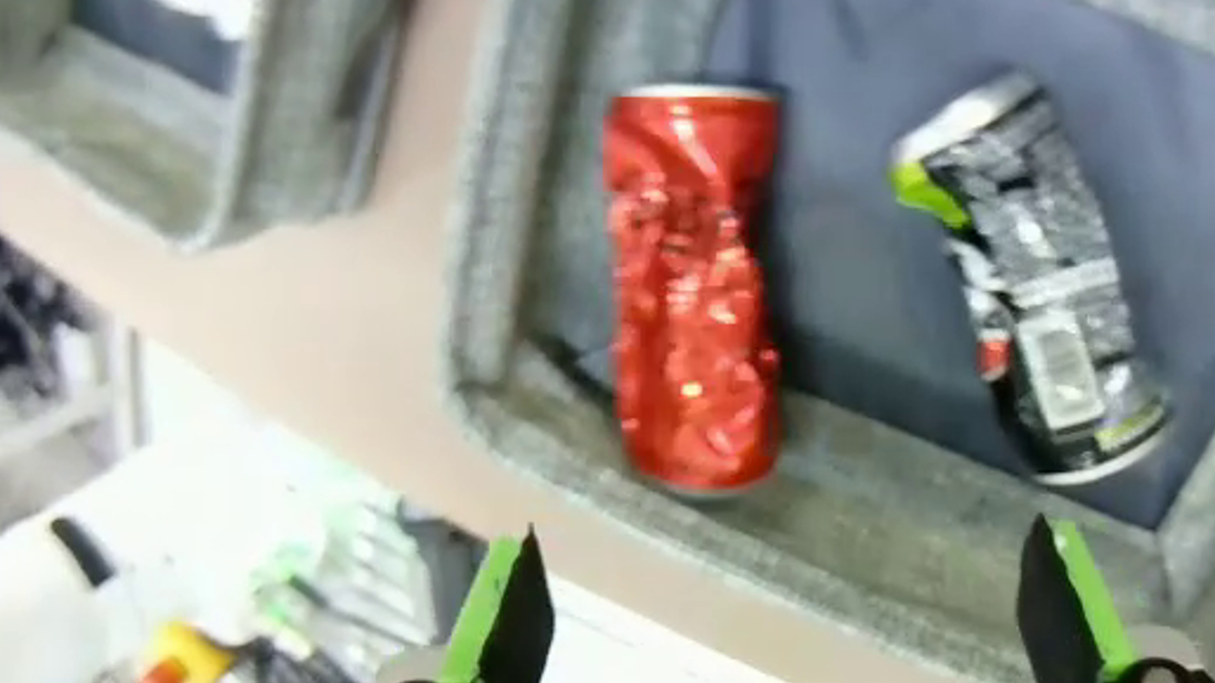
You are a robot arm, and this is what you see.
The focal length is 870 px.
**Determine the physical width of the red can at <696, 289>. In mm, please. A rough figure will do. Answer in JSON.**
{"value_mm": 48}

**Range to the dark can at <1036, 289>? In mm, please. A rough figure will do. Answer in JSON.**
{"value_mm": 229}

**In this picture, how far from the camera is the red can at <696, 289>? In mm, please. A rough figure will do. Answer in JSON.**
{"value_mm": 255}

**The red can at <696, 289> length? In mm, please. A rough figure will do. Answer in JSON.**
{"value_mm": 123}

